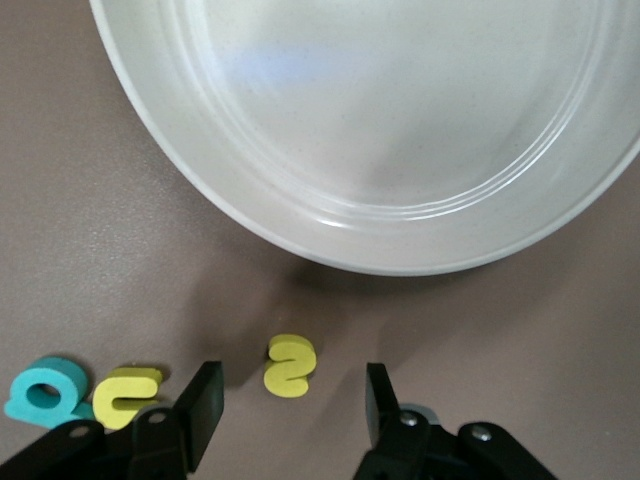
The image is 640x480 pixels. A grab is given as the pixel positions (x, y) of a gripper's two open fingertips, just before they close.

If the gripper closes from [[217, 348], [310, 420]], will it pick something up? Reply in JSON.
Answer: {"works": false, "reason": "slips"}

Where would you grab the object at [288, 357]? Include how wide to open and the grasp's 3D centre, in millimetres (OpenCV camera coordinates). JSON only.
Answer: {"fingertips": [[240, 360], [337, 367]], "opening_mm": 41, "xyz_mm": [-14, 52, 164]}

